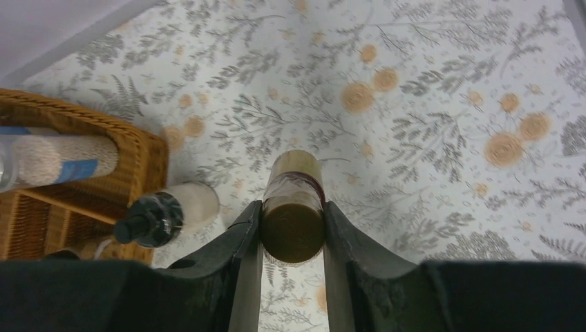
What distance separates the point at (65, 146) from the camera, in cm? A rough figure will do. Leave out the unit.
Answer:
35
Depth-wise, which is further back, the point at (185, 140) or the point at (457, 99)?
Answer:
point at (185, 140)
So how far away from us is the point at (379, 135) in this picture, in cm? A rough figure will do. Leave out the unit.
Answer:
37
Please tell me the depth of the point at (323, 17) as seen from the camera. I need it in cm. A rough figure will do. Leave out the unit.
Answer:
37
